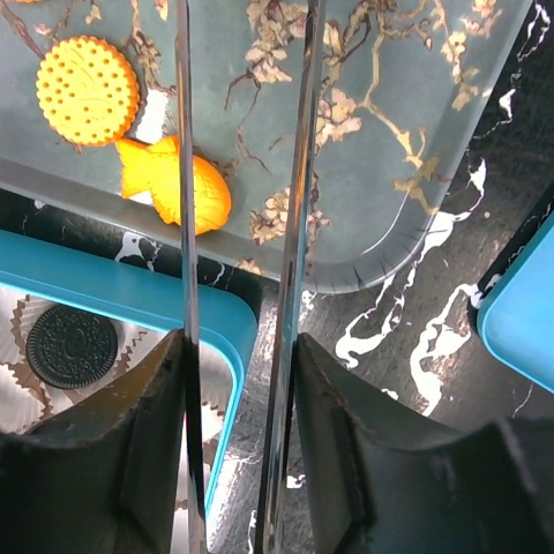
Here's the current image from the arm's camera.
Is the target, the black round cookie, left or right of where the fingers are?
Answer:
Left
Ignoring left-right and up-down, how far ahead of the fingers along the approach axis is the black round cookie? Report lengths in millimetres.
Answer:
~48 mm
